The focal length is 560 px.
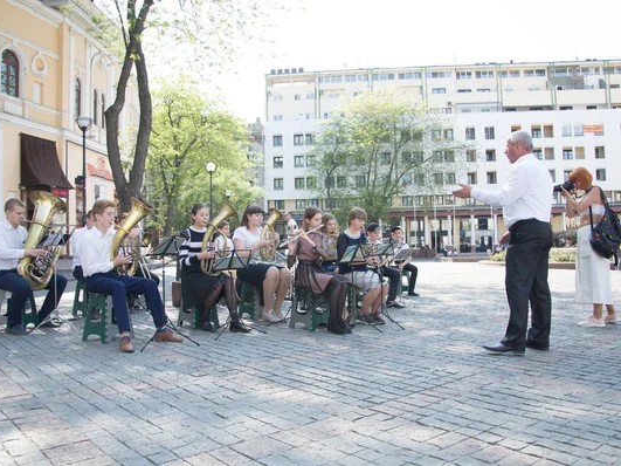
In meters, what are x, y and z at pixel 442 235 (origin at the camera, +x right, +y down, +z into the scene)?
(15.67, 0.35, 66.55)

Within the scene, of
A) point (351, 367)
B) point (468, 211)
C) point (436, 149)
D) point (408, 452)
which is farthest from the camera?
point (468, 211)

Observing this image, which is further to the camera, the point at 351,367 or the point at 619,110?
the point at 619,110

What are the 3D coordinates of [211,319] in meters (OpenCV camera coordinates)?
(-1.41, 1.22, 7.89)

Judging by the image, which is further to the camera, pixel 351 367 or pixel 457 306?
pixel 457 306

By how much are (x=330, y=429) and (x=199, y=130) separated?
34.3 meters

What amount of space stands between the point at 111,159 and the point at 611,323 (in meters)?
10.9

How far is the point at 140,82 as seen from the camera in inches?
542

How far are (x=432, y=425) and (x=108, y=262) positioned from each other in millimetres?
4440

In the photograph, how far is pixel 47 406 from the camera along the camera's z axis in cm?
415

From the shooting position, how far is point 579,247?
7835mm

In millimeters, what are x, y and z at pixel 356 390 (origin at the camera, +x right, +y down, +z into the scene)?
(374, 1292, 4591)

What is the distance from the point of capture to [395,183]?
47.6 m

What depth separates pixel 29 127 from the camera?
2535 centimetres

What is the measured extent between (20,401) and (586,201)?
22.8ft

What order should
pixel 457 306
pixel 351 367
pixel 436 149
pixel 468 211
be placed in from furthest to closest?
pixel 468 211
pixel 436 149
pixel 457 306
pixel 351 367

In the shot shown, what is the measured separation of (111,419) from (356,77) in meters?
80.1

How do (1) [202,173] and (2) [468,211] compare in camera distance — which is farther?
(2) [468,211]

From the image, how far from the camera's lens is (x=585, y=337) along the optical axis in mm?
6900

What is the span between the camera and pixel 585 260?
773 centimetres

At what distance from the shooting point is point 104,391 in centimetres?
458

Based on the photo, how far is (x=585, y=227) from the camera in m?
7.71

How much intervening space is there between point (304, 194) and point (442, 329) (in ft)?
213
